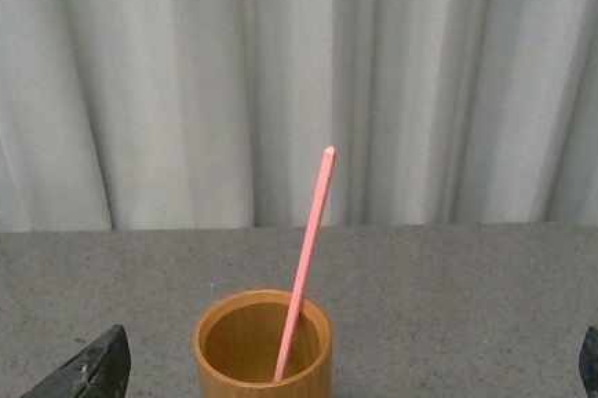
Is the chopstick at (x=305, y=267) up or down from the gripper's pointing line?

The gripper should go down.

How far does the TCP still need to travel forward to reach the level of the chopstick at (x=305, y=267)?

0.20 m from the fingertips.

